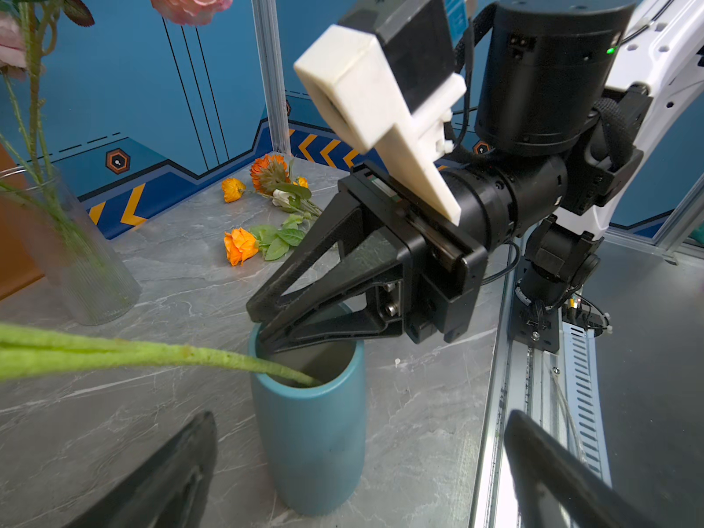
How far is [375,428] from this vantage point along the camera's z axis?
356 mm

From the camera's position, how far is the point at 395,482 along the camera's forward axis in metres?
0.318

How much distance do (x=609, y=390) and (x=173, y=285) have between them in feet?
2.209

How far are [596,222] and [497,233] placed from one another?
11.43 inches

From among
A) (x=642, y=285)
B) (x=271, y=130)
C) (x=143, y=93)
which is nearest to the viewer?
(x=642, y=285)

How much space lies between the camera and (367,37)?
0.091 meters

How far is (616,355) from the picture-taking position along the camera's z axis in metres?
0.431

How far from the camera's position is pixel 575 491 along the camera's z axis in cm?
6.5

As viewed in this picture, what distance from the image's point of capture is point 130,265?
0.544 meters

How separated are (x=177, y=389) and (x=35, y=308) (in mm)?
291

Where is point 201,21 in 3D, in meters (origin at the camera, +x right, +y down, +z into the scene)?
(-0.106, -0.160, 0.208)

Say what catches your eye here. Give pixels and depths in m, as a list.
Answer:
- blue vase (315,434): 0.186 m

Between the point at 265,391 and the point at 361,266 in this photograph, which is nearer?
the point at 361,266

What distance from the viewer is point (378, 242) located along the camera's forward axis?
143 millimetres

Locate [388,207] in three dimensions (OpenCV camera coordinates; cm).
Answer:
(2.0, -2.9, 15.6)

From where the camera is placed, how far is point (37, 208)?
0.356m

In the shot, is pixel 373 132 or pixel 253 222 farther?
pixel 253 222

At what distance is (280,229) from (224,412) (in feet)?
1.033
